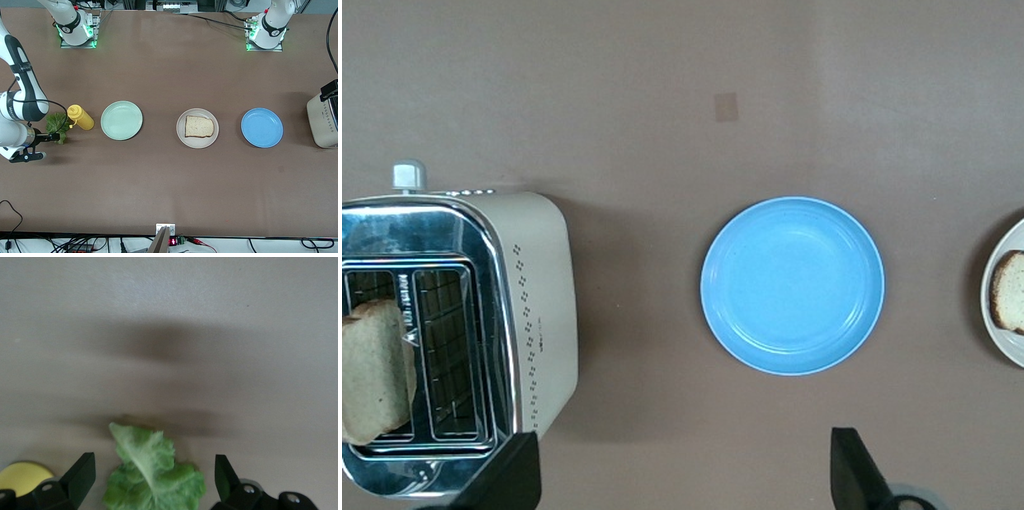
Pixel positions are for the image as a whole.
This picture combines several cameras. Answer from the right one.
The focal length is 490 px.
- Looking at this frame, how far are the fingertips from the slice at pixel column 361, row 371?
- 13 in.
